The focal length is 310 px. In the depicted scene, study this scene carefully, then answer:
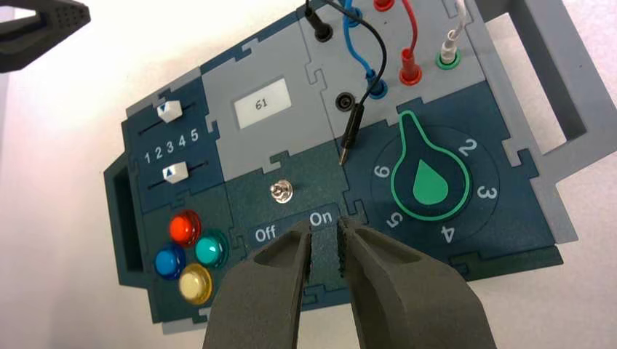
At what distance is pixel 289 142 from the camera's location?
0.238 metres

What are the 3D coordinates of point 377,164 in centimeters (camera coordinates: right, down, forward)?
(4.8, -0.5, 20.9)

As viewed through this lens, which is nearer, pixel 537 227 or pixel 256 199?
pixel 537 227

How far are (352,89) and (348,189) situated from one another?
71mm

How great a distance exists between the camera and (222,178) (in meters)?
0.261

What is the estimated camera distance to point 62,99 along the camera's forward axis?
1.703ft

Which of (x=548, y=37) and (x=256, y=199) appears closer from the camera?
(x=548, y=37)

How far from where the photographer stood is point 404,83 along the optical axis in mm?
205

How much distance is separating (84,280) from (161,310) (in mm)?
273

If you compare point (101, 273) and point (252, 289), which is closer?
point (252, 289)

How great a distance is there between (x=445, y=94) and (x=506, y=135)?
4.3 cm

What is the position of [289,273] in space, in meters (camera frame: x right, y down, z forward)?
(-0.005, 0.027, 0.083)

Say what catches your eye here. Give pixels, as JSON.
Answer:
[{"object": "black wire", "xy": [384, 52]}]

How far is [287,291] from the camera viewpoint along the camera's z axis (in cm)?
7.3

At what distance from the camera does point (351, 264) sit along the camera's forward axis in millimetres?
120

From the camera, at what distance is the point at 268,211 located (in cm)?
24.1

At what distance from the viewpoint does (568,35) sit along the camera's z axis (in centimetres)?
17.1

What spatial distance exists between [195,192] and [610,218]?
1.063 ft
